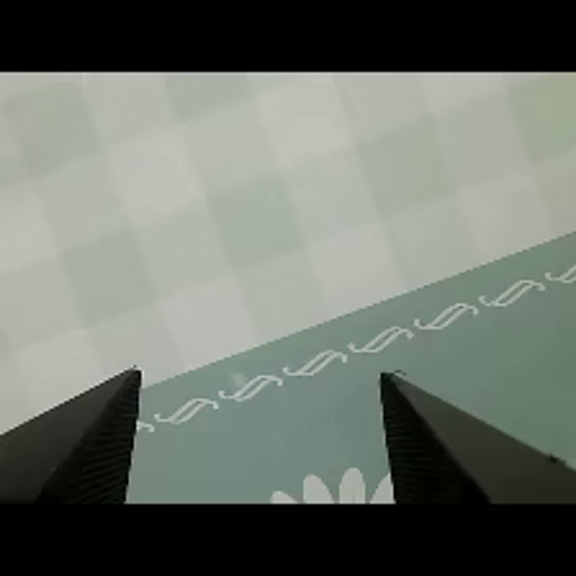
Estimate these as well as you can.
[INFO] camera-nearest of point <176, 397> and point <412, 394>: point <412, 394>
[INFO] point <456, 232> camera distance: 11.9 in
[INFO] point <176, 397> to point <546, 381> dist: 7.3 in
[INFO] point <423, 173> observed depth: 11.8 in
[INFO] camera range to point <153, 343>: 11.9 in
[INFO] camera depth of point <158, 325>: 11.9 in
